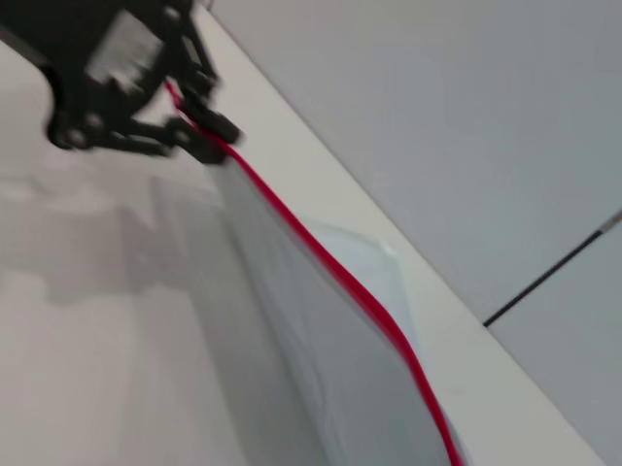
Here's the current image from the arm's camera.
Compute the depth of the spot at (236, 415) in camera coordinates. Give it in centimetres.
29.6 cm.
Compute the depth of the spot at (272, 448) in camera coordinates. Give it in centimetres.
29.4 cm.
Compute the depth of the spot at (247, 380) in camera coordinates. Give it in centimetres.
31.2 cm.
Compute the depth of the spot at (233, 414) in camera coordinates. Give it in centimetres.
29.5 cm.
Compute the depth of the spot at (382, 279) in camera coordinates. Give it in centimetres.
44.4 cm.
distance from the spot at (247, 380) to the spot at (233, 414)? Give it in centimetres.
2.2 cm.
